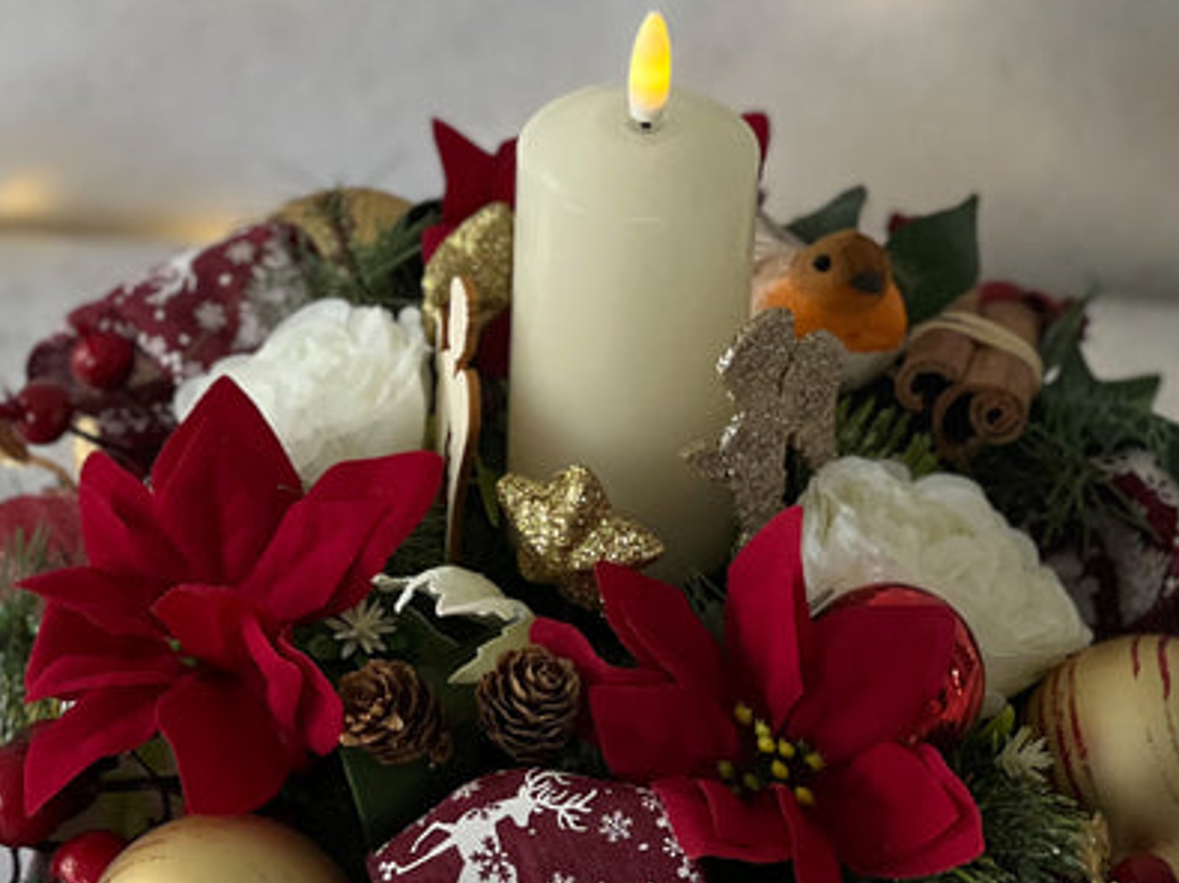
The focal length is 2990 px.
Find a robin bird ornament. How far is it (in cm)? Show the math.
Location: (837, 290)
Endpoints: (759, 264), (905, 314)
Apparent size = √((905 - 759)² + (314 - 264)²) = 154 px
Actual size ≈ 3.8 cm
Distance = focal length × actual size / apparent size = 2990 × 3.8 / 154 = 73.8 cm
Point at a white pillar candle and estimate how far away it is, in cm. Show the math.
Location: (631, 293)
Endpoints: (649, 19), (661, 568)
Apparent size = √((661 - 649)² + (568 - 19)²) = 549 px
Actual size ≈ 12.5 cm
Distance = focal length × actual size / apparent size = 2990 × 12.5 / 549 = 68.1 cm
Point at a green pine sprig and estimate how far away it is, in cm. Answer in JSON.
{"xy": [986, 881], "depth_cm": 65.3}
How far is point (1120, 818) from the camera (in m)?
0.673
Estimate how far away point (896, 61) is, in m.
0.994
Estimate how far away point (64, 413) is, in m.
0.792
